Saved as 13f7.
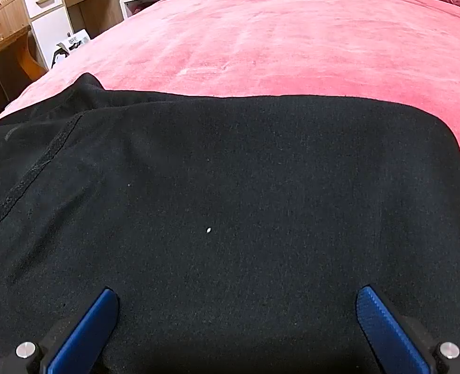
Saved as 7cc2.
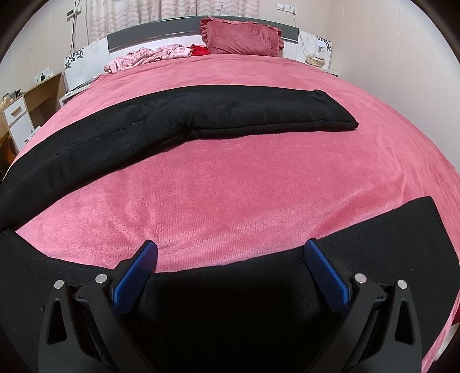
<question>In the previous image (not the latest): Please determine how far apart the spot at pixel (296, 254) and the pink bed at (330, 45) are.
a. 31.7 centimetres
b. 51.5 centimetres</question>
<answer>a</answer>
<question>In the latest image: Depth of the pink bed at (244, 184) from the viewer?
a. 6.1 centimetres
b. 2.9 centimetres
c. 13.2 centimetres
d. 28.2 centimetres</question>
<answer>c</answer>
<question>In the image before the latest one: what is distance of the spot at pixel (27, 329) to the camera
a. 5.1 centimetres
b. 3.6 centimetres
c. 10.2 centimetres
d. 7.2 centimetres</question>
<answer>c</answer>
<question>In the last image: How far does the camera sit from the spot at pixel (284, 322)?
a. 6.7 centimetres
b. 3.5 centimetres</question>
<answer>a</answer>
